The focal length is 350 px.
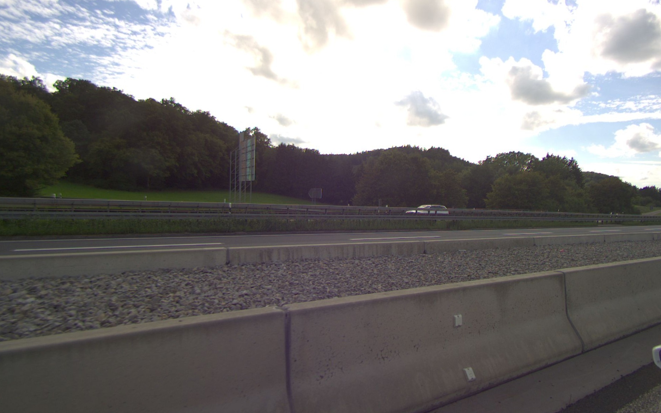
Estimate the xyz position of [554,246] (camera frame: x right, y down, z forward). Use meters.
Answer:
(4.92, 0.84, 7.59)

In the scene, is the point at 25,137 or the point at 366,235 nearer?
the point at 366,235

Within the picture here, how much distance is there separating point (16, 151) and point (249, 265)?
122ft

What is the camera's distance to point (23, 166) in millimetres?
30630

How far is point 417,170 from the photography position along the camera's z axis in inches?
2171

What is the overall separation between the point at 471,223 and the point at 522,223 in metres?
7.46

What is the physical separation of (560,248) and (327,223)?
50.5ft

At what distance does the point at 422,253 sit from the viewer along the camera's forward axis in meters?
5.92

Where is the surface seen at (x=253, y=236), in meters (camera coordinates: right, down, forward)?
(-3.49, 1.30, 15.68)

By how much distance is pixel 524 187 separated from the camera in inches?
2748

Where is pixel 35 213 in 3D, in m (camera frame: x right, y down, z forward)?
(-12.60, 0.27, 14.92)

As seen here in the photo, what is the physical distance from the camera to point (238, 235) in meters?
16.2

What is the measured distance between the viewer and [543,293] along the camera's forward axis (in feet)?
12.7

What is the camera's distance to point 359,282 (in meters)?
3.77

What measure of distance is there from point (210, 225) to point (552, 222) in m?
34.1

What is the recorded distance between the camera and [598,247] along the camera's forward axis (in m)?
7.94

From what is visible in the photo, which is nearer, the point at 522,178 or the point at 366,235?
the point at 366,235

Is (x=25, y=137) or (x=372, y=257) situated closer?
(x=372, y=257)

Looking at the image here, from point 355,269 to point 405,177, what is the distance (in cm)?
5242

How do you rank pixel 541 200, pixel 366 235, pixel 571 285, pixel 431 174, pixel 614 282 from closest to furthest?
pixel 571 285 → pixel 614 282 → pixel 366 235 → pixel 431 174 → pixel 541 200

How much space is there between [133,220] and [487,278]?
54.6ft

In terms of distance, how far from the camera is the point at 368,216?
23.8m

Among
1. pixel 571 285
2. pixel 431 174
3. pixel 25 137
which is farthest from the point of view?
pixel 431 174
